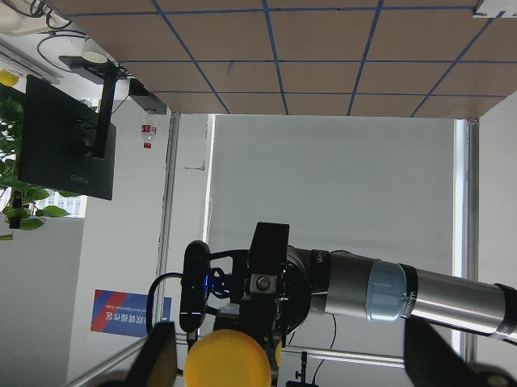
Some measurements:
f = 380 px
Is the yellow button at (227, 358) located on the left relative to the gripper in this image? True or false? true
